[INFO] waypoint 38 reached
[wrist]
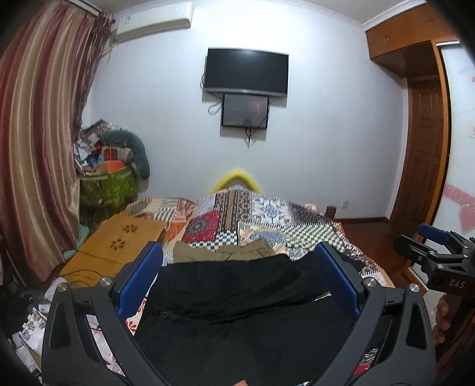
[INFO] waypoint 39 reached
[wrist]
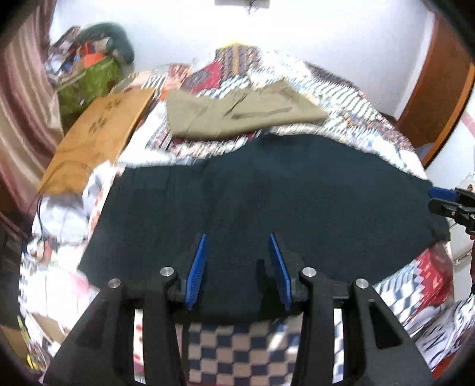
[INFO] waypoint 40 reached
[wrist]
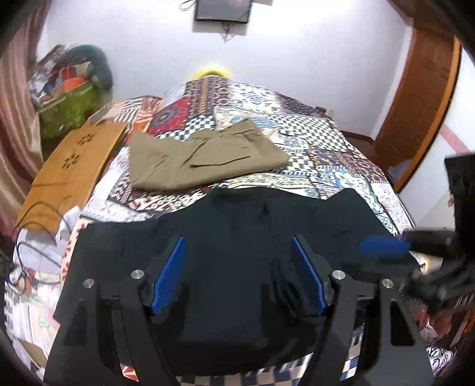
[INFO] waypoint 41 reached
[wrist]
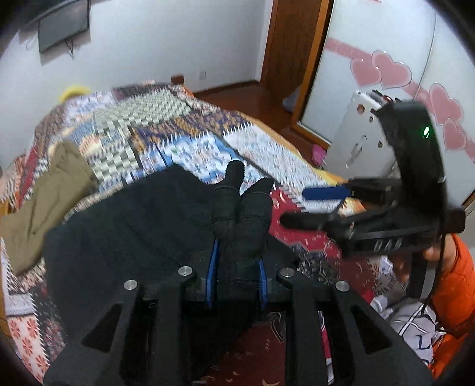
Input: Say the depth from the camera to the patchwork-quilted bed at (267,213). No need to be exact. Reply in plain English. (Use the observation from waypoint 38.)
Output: The depth is 0.9 m.
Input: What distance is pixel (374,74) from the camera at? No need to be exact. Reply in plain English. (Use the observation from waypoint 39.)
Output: 1.2 m.
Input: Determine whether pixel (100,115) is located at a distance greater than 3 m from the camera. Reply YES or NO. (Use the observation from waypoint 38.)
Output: NO.
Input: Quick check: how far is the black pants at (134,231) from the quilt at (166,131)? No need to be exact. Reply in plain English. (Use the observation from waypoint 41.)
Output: Straight line: 0.3 m.
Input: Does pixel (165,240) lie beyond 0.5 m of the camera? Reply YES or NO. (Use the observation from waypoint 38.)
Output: YES.
